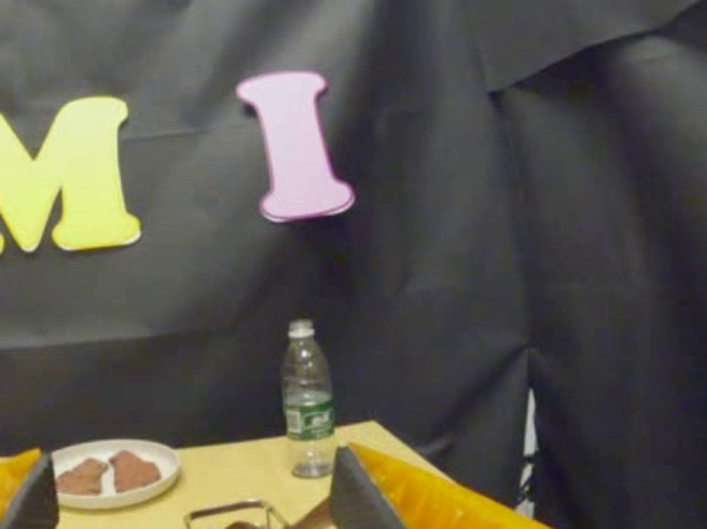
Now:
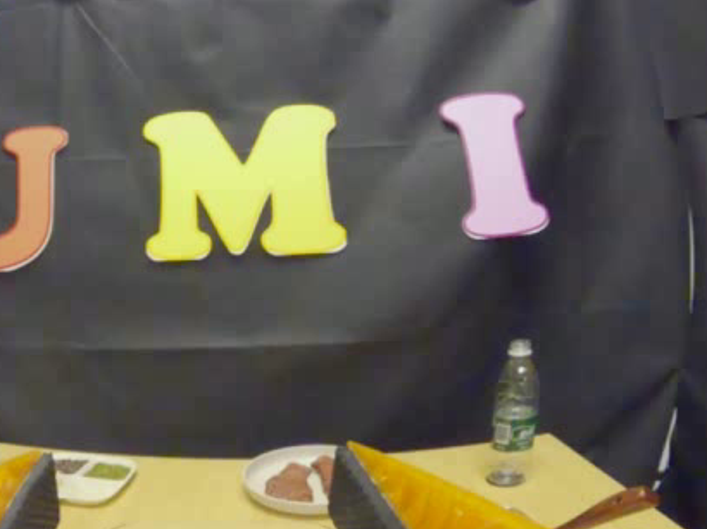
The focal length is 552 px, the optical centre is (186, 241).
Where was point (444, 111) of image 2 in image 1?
[240, 93]
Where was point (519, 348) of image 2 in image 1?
[300, 329]
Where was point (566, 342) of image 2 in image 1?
[393, 325]
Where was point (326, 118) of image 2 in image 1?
[118, 108]
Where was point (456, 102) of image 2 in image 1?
[251, 83]
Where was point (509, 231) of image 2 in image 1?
[311, 212]
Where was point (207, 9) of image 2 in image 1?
[6, 10]
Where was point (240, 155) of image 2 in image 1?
[31, 151]
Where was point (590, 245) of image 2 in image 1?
[410, 223]
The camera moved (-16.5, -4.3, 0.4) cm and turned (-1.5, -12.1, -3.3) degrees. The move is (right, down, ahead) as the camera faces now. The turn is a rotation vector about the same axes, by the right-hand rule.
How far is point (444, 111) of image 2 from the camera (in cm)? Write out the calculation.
Match in image 1: (240, 93)
Lens distortion: too large to triangulate
Depth by eye ≈ 93.5 cm
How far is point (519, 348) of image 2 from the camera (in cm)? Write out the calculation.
Match in image 1: (300, 329)
Lens distortion: too large to triangulate
Depth by eye ≈ 61.9 cm
